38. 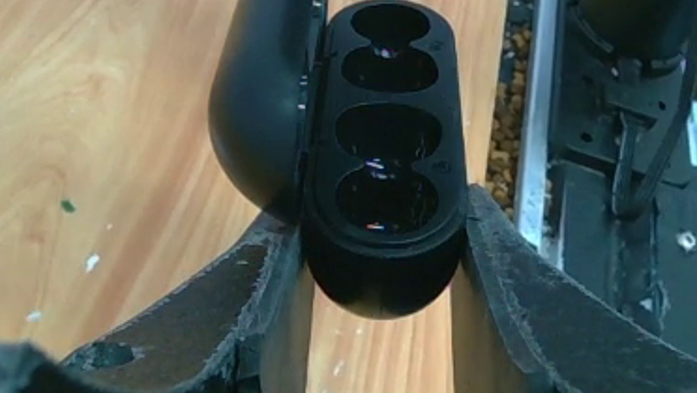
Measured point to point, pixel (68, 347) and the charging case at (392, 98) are 8 inches apart.
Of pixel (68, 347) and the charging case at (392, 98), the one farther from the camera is pixel (68, 347).
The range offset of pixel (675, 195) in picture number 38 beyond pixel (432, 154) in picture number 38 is 10 inches.
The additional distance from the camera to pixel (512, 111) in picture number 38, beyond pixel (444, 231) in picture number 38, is 11 inches.
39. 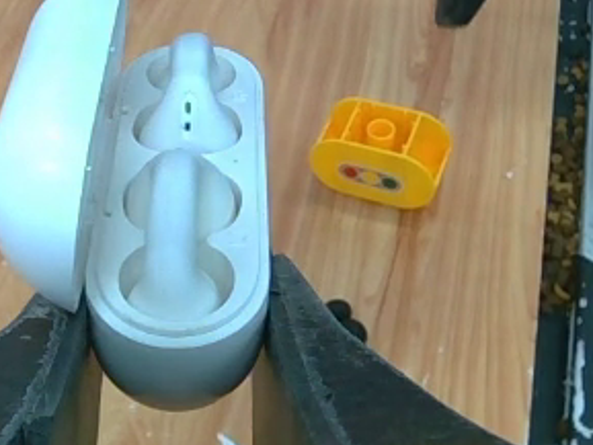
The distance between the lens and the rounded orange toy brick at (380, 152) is 17 inches.
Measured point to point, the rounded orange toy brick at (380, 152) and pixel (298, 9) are 7 inches apart.
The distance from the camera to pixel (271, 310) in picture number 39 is 5 inches.
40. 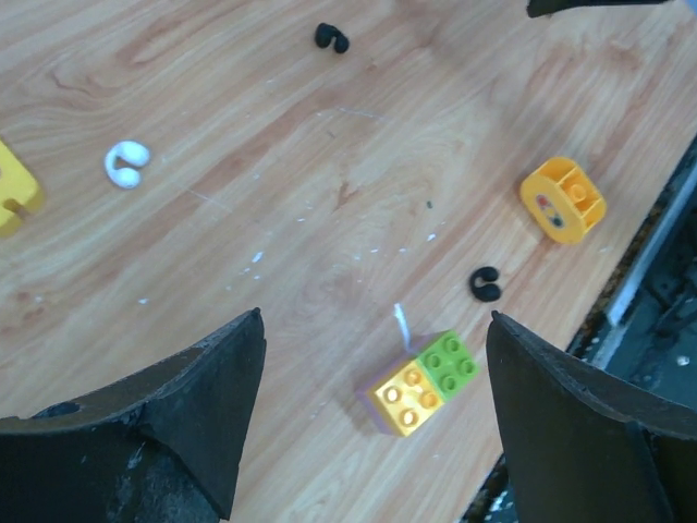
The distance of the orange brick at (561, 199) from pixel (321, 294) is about 7 inches.
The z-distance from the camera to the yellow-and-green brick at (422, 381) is 11 inches.
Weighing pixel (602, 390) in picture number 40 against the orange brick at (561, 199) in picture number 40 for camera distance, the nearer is pixel (602, 390) in picture number 40.
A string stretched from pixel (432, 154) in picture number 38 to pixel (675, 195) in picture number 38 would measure 11 inches.
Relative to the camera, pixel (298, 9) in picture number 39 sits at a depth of 22 inches.
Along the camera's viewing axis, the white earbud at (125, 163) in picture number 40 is 11 inches out.
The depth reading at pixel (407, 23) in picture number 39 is 22 inches.
